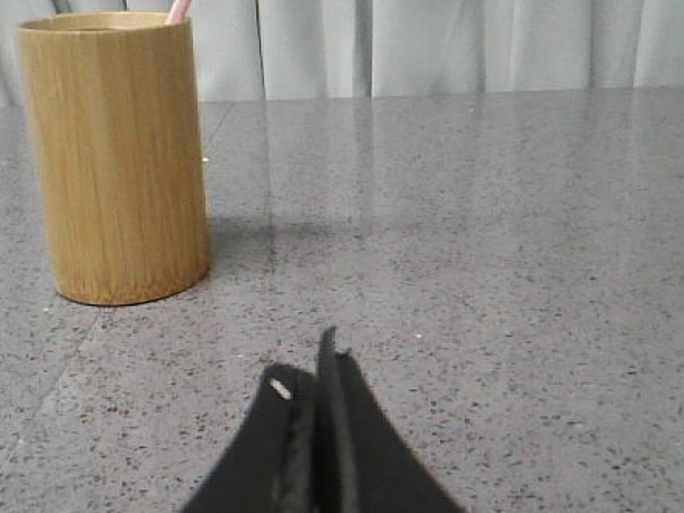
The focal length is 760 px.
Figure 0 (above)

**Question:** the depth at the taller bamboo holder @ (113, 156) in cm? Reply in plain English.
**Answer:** The camera is separated from the taller bamboo holder @ (113, 156) by 33.3 centimetres.

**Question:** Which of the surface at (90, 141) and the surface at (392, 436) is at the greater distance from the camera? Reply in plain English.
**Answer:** Of the surface at (90, 141) and the surface at (392, 436), the one sitting further away is the surface at (90, 141).

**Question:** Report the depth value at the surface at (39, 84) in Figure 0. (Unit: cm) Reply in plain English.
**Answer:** The surface at (39, 84) in Figure 0 sits 32.4 centimetres from the camera.

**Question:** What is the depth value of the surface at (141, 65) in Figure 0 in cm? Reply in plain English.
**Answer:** The depth at the surface at (141, 65) in Figure 0 is 32.2 centimetres.

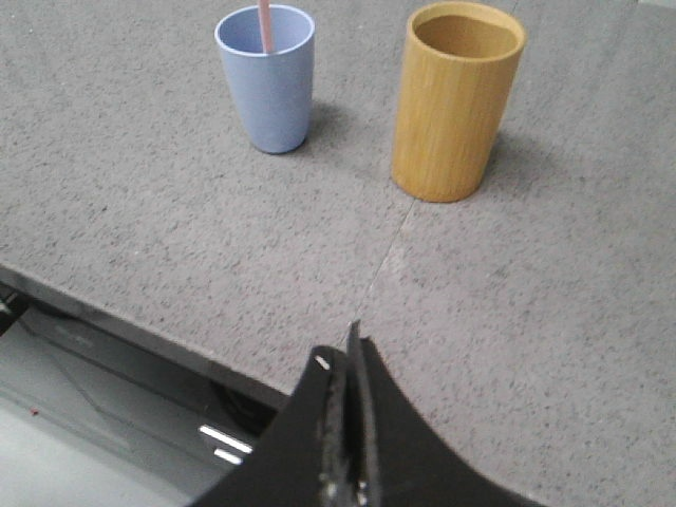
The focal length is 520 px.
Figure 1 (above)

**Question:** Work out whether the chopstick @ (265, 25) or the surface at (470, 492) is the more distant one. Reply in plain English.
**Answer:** Of the two, the chopstick @ (265, 25) and the surface at (470, 492), the farther is the chopstick @ (265, 25).

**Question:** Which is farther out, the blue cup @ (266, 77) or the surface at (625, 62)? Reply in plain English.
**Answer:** Comparing the blue cup @ (266, 77) with the surface at (625, 62), the object at greater depth is the surface at (625, 62).

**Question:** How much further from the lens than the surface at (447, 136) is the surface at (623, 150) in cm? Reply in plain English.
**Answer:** The camera's distance to the surface at (623, 150) is greater than its distance to the surface at (447, 136) by 9.6 centimetres.

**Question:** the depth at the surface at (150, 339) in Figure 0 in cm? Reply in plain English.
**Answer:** The surface at (150, 339) in Figure 0 appears at a camera distance of 33.6 centimetres.

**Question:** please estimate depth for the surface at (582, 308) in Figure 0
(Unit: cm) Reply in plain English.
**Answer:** The camera sees the surface at (582, 308) in Figure 0 at a depth of 35.5 centimetres.

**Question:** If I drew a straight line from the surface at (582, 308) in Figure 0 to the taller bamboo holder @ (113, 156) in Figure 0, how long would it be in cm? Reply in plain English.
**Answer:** The segment joining the surface at (582, 308) in Figure 0 and the taller bamboo holder @ (113, 156) in Figure 0 has a length of 22.3 centimetres.

